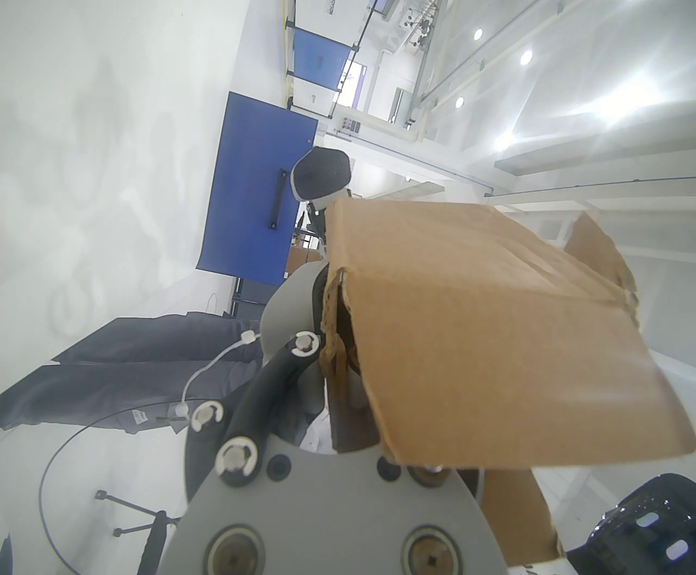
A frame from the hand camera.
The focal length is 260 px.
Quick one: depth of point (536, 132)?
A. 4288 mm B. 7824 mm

A

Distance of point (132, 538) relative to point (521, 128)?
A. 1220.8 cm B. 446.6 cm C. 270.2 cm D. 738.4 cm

D

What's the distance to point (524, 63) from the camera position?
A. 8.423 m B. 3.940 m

B

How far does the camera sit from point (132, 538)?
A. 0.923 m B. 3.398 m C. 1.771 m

C

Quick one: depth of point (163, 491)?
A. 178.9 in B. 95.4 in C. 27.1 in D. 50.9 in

B

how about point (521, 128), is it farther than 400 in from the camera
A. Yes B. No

B

